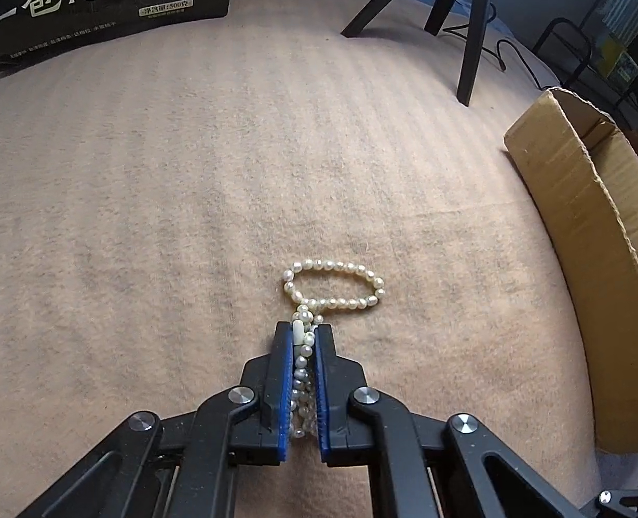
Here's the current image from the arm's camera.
### How far is pixel 110,181 from me, looking through this camera?
13.1 cm

### What distance is pixel 553,239 from the camera at?
17.8 cm

### How far from pixel 506,430 is pixel 178,161?
21.5 cm

